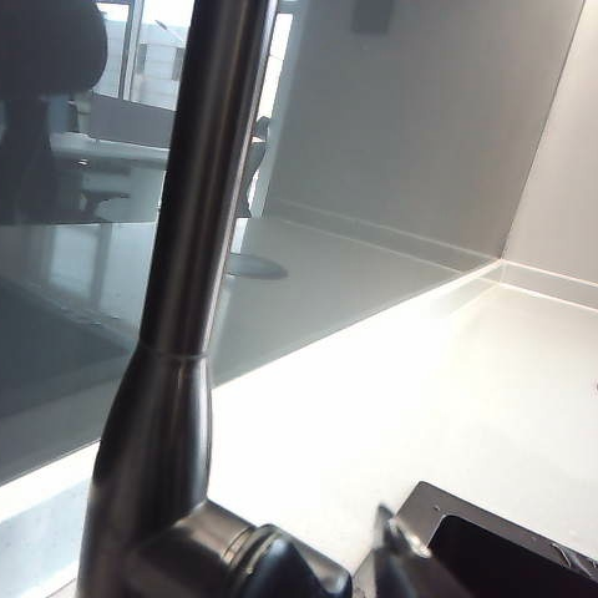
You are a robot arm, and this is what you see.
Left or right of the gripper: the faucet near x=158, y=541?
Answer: Left
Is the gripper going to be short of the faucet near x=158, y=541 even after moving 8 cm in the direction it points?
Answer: No
